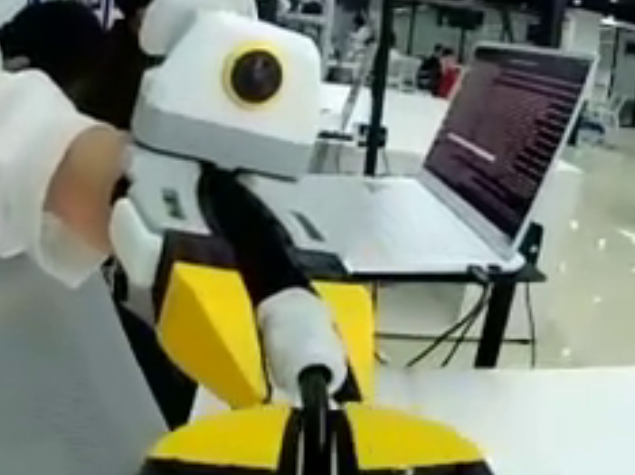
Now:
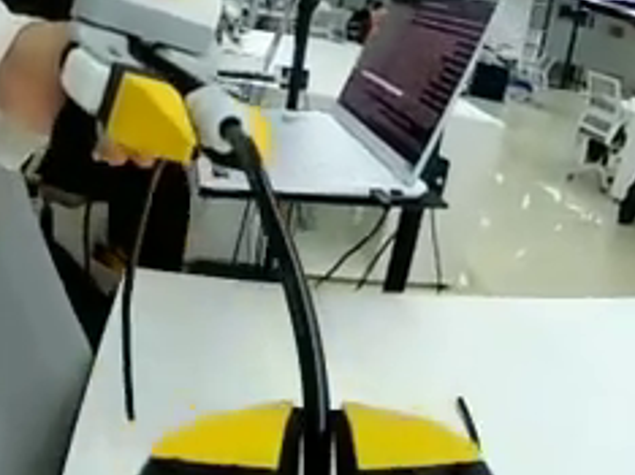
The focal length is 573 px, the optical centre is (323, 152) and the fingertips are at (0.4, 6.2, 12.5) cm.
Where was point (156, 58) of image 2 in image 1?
[235, 191]
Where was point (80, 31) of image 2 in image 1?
[135, 162]
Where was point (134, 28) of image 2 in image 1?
[206, 152]
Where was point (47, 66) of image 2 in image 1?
[102, 192]
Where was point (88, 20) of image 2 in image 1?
[148, 146]
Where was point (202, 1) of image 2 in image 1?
[288, 113]
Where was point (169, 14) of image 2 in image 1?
[249, 132]
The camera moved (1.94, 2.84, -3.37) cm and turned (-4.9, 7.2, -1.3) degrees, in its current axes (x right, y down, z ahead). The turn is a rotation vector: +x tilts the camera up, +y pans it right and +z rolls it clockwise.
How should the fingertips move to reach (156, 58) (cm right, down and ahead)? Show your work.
Match in image 1: (235, 191)
Lens distortion: too large to triangulate
Depth by eye ≈ 28.8 cm
Right of the camera ≈ -8.8 cm
Down from the camera ≈ -4.9 cm
From the fingertips = (right, down, depth) - fingertips = (-8.8, -4.9, 28.8) - (0.4, 6.2, 12.5) = (-9.2, -11.1, 16.3) cm
Would closing now pinch that exact spot? no
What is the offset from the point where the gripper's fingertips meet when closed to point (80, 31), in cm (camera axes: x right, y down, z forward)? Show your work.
Match in image 1: (135, 162)
Lens distortion: too large to triangulate
Depth by eye ≈ 26.3 cm
Right of the camera ≈ -12.1 cm
Down from the camera ≈ -6.0 cm
From the fingertips = (right, down, depth) - fingertips = (-12.1, -6.0, 26.3) - (0.4, 6.2, 12.5) = (-12.5, -12.2, 13.8) cm
Would closing now pinch that exact spot? no
